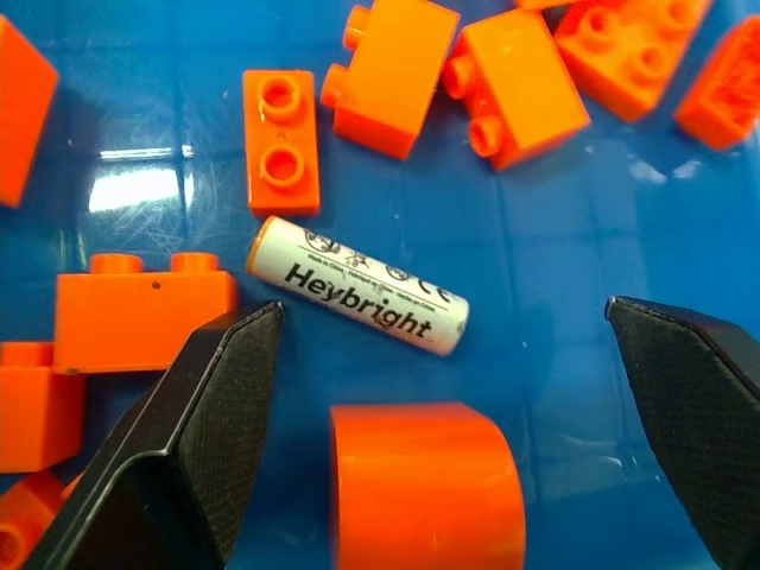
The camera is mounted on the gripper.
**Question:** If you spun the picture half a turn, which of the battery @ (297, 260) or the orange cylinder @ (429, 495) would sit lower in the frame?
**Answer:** the battery

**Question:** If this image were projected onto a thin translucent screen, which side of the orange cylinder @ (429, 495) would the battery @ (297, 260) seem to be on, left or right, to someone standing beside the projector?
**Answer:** left

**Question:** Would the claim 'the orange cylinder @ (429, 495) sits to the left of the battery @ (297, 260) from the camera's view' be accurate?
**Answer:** no

